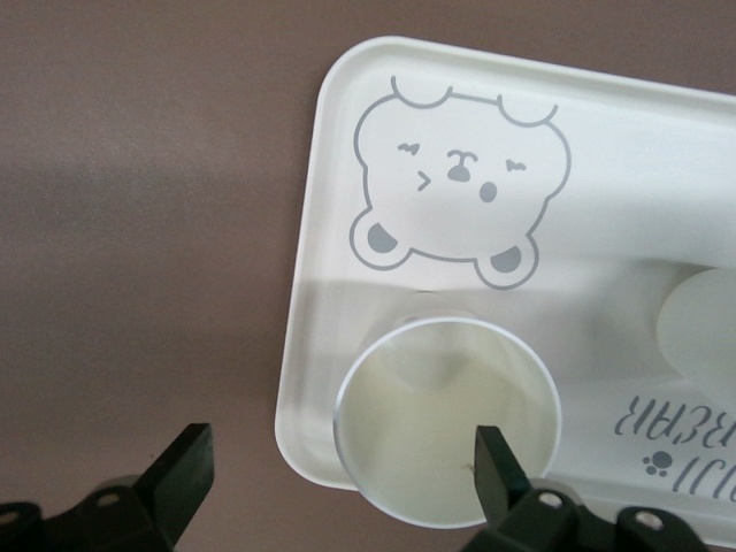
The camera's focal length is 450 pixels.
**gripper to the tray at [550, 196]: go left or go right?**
right

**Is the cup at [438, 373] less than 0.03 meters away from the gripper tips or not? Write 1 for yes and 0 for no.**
0

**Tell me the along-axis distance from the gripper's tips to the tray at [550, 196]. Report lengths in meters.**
0.063 meters

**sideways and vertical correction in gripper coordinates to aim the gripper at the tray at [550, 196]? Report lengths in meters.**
right 0.098 meters / up 0.099 meters

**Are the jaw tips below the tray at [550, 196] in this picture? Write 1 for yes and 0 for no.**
1

